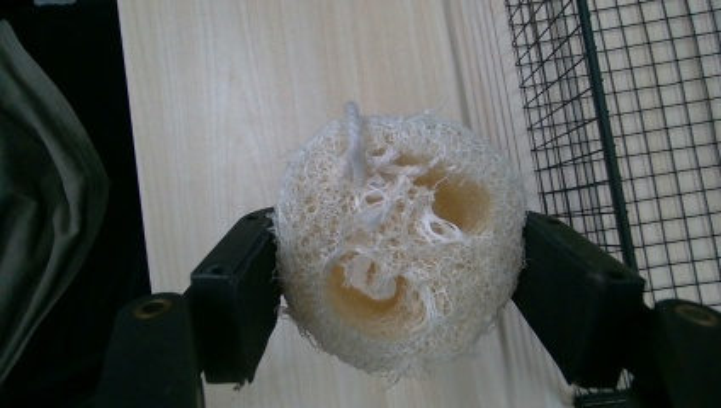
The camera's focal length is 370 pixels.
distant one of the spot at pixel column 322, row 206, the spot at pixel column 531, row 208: The spot at pixel column 531, row 208
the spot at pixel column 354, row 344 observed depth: 3 inches
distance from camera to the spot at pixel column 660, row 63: 9 inches
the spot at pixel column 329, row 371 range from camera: 9 inches
